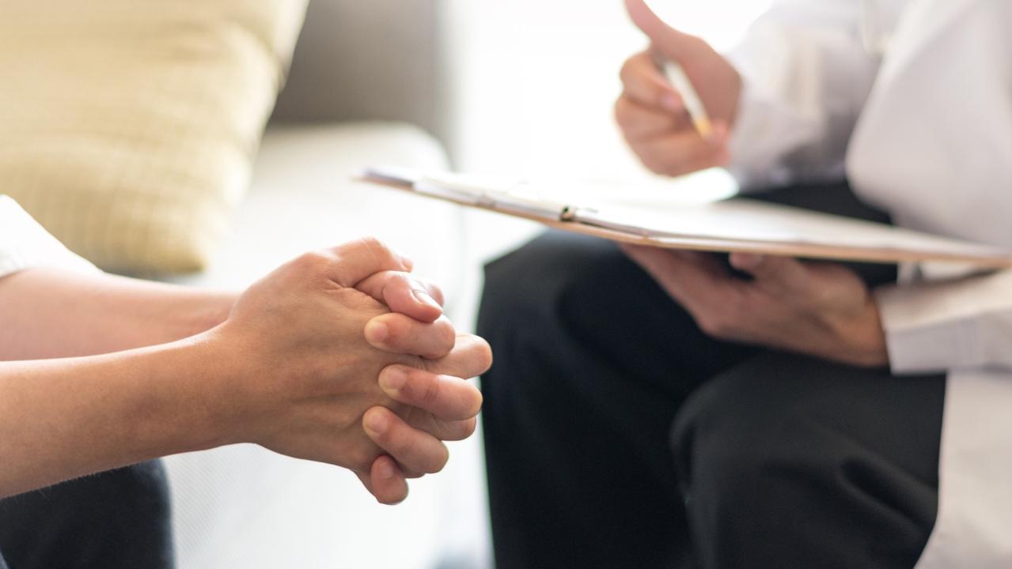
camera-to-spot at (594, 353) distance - 30.5 inches
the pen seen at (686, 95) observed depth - 32.9 inches
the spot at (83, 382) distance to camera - 20.9 inches
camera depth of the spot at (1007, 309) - 25.4 inches
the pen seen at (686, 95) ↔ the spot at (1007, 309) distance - 10.3 inches
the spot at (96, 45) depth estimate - 31.0 inches
